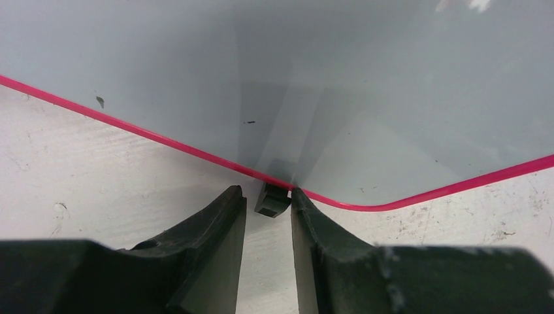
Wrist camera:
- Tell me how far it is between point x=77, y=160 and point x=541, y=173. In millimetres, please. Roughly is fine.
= 326
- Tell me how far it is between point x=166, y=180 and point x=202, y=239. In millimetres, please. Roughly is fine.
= 86
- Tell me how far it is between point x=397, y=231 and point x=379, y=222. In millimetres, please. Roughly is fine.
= 17
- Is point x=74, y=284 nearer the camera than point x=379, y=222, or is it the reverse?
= point x=74, y=284
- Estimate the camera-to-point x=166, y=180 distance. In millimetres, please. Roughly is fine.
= 154
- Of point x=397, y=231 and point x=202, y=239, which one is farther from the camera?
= point x=397, y=231
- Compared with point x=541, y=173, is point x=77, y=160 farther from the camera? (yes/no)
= No
